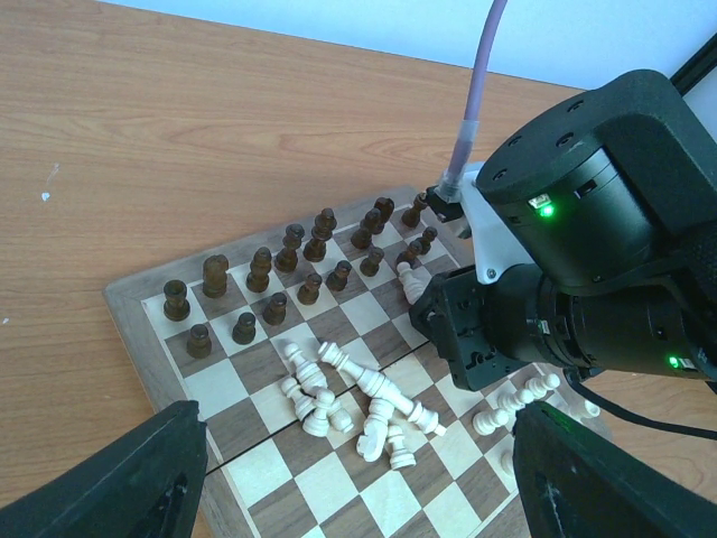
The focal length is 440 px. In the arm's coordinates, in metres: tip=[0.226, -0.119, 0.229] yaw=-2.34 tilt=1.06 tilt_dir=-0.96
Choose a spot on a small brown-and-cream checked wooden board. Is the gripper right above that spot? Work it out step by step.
Small brown-and-cream checked wooden board: at (285, 482)
Going straight down, the gripper lands at: (254, 515)
Error right in the image ≈ 0.016 m
Error up in the image ≈ 0.018 m
Image right, in the arm's axes = (cos(yaw), sin(yaw)) = (cos(-2.34), sin(-2.34)) = (-0.696, -0.718)
Image up, in the arm's axes = (-sin(yaw), cos(yaw)) = (0.718, -0.696)
Move = error right × image right + error up × image up = 0.016 × (-0.696, -0.718) + 0.018 × (0.718, -0.696) = (0.002, -0.024) m
New position = tip + move = (0.226, -0.119) + (0.002, -0.024) = (0.228, -0.143) m
Length of the move = √(0.002² + (-0.024)²) = 0.024 m
Lined up (within 0.02 m)? 0.024 ≥ 0.02, so no
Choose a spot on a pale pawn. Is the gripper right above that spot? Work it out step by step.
Pale pawn: at (486, 420)
Going straight down, the gripper lands at: (254, 515)
Error right in the image ≈ 0.156 m
Error up in the image ≈ 0.063 m
Image right, in the arm's axes = (cos(yaw), sin(yaw)) = (cos(-2.34), sin(-2.34)) = (-0.696, -0.718)
Image up, in the arm's axes = (-sin(yaw), cos(yaw)) = (0.718, -0.696)
Move = error right × image right + error up × image up = 0.156 × (-0.696, -0.718) + 0.063 × (0.718, -0.696) = (-0.063, -0.156) m
New position = tip + move = (0.226, -0.119) + (-0.063, -0.156) = (0.163, -0.275) m
Length of the move = √((-0.063)² + (-0.156)²) = 0.168 m
Lined up (within 0.02 m)? 0.168 ≥ 0.02, so no
